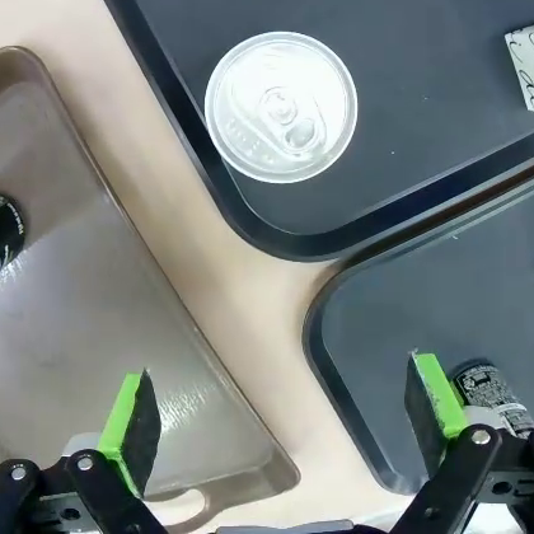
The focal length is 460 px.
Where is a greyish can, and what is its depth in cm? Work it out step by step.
Position in the image: (281, 108)
Edge pixels: (205, 108), (356, 108)
Size in pixels = 356 - 205 = 151 px
Real size: about 5.0 cm
Depth = focal length * real size / size in pixels = 460 * 5.0 / 151 = 15.2 cm
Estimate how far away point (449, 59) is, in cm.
24.8
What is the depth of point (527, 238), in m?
0.288
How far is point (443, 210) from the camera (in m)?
0.282
